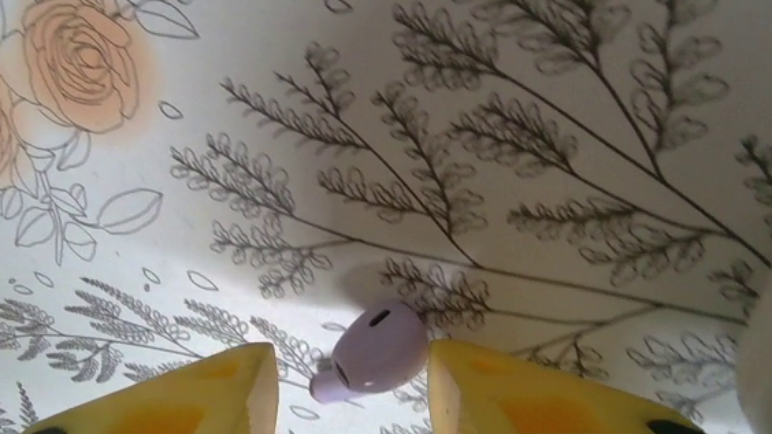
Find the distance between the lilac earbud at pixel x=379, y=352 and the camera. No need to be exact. Approximately 4 inches.
